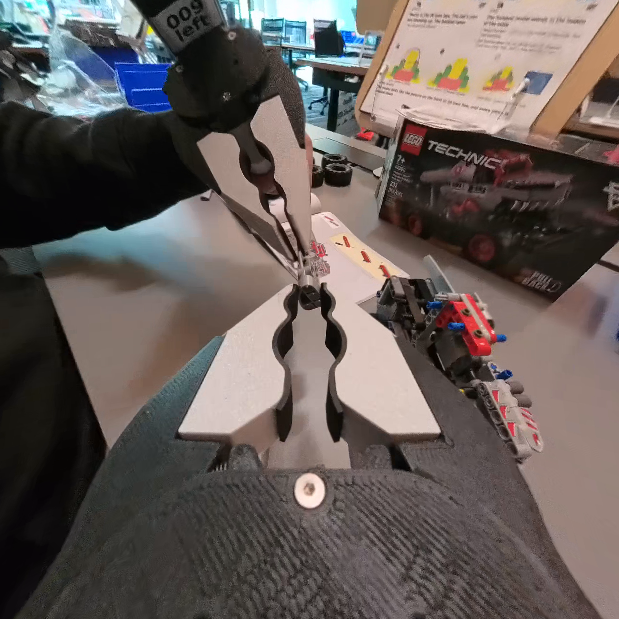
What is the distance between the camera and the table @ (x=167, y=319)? 26.5cm
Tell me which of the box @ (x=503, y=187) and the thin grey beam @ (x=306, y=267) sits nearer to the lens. the thin grey beam
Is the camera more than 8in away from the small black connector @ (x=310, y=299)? no
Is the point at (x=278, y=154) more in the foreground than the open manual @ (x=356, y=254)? yes
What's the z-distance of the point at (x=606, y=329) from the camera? 28.6cm
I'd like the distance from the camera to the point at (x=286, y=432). 7.9cm
